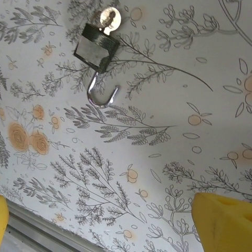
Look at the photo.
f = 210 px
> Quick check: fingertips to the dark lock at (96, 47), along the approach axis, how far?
approx. 4.1 in
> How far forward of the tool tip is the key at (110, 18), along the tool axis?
approx. 4.4 in
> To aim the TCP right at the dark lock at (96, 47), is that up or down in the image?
up
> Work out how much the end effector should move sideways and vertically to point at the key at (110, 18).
right 0.4 in; up 3.2 in
